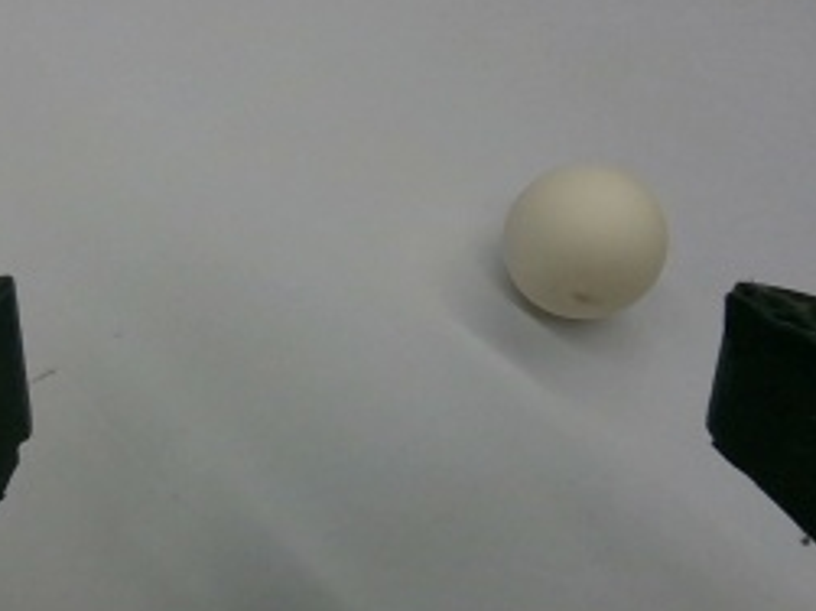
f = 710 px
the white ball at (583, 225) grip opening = 3.8 cm
